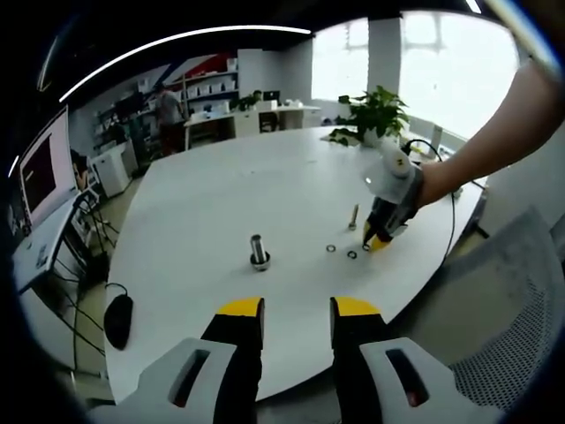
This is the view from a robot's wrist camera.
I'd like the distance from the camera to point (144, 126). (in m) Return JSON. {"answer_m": 3.176}
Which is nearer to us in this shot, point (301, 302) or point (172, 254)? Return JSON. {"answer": "point (301, 302)"}
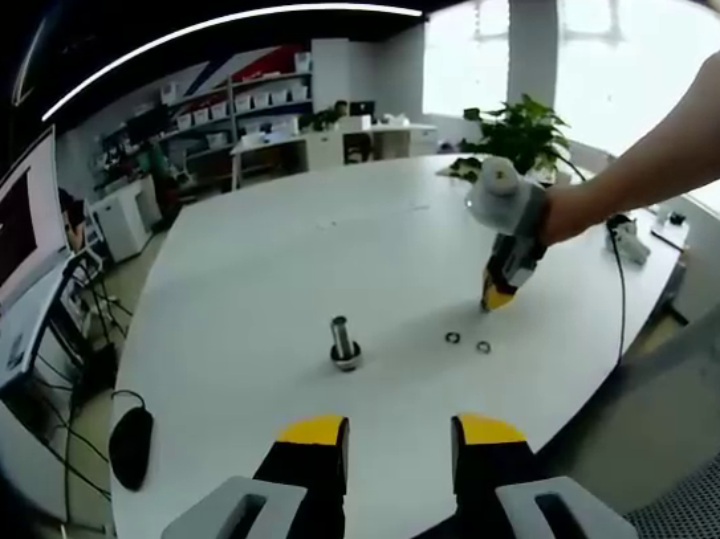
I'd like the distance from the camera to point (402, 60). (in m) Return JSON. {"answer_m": 3.653}
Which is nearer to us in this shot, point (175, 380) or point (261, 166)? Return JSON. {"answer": "point (175, 380)"}
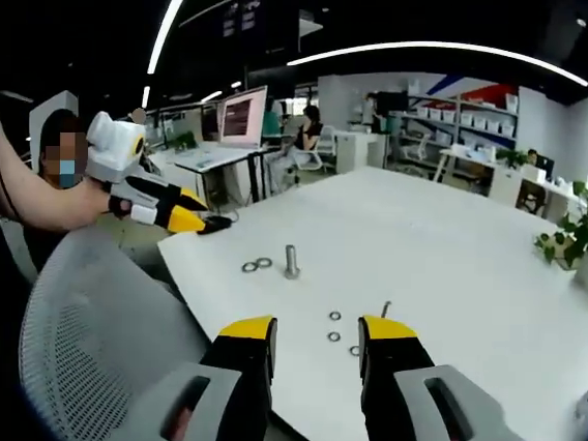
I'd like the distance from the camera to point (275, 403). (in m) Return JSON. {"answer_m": 0.198}
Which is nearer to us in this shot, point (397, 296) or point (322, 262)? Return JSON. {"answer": "point (397, 296)"}
